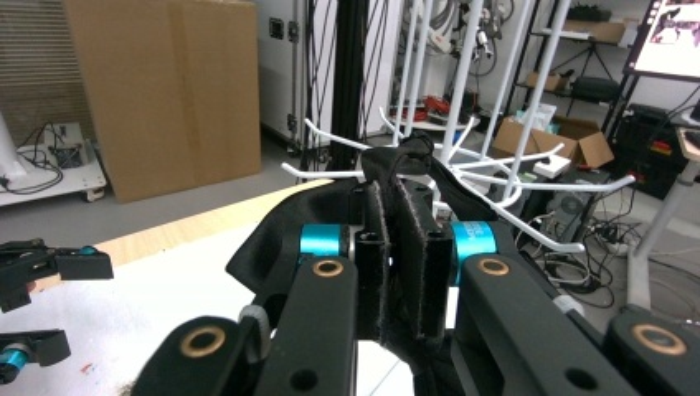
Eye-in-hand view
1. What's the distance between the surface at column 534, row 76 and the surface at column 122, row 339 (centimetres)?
Roughly 323.6 cm.
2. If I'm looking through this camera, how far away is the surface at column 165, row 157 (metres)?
I'd estimate 1.809 m.
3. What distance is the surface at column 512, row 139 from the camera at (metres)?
Looks like 2.473 m.
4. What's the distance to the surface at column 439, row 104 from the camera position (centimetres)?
Looks like 294.3 cm.
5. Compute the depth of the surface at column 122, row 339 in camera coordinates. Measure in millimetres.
I'd say 344 mm.
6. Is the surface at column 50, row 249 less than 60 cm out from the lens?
yes
